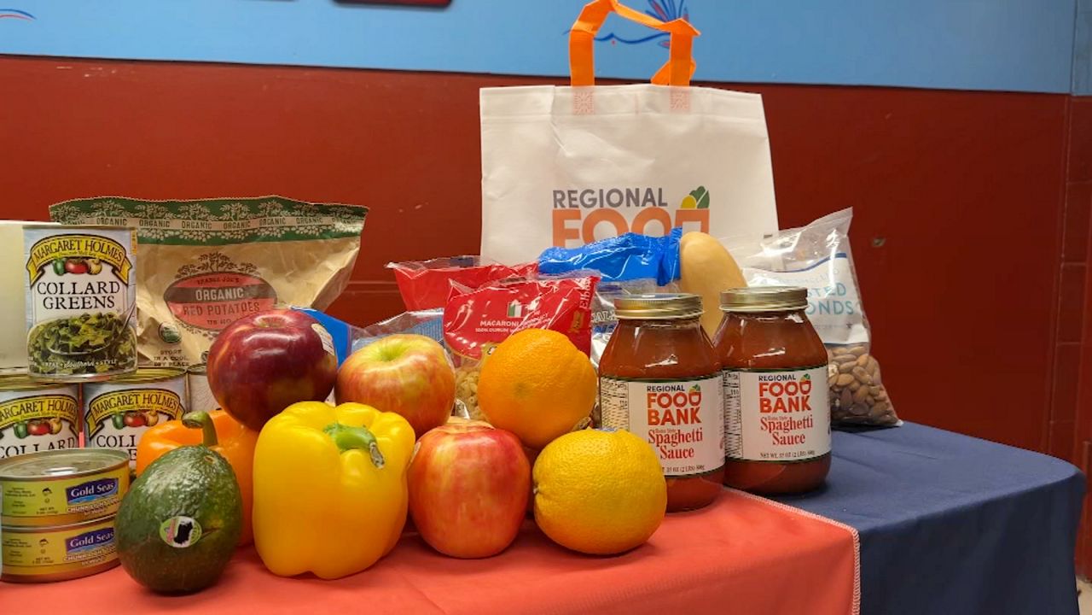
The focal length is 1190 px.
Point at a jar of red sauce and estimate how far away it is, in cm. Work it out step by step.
Pixel: (667, 392)
Opposite edges: (641, 295), (700, 506)
Size in pixels = sqrt((700 - 641)^2 + (506 - 295)^2) = 219 px
Physical size ≈ 15.2 cm
Depth = focal length * physical size / size in pixels = 1190 * 15.2 / 219 = 82.6 cm
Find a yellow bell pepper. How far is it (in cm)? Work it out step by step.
Pixel: (330, 487)
Opposite edges: (293, 575), (365, 406)
Size in pixels = sqrt((365 - 293)^2 + (575 - 406)^2) = 184 px
Physical size ≈ 11.2 cm
Depth = focal length * physical size / size in pixels = 1190 * 11.2 / 184 = 72.4 cm
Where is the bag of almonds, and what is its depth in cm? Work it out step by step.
Pixel: (826, 310)
Opposite edges: (788, 231), (882, 424)
Size in pixels = sqrt((882 - 788)^2 + (424 - 231)^2) = 215 px
Physical size ≈ 19.8 cm
Depth = focal length * physical size / size in pixels = 1190 * 19.8 / 215 = 109.6 cm
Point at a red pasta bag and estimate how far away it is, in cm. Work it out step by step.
Pixel: (510, 318)
Opposite edges: (448, 349), (597, 281)
Size in pixels = sqrt((597 - 448)^2 + (349 - 281)^2) = 164 px
Physical size ≈ 13.3 cm
Depth = focal length * physical size / size in pixels = 1190 * 13.3 / 164 = 96.5 cm
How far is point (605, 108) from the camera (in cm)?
121.8
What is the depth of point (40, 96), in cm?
133.9
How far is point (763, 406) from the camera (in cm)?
85.0
